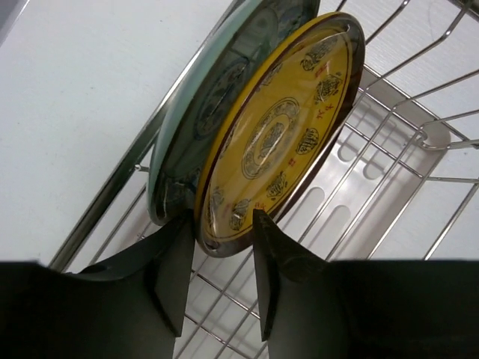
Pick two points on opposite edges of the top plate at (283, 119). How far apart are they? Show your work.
True size ≈ 13.1 cm
Edge pixels: (199, 240), (353, 19)
Size in pixels = sqrt((353 - 199)^2 + (240 - 19)^2) = 269 px
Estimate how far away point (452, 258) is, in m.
0.275
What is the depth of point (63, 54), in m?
0.270
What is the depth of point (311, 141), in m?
0.225
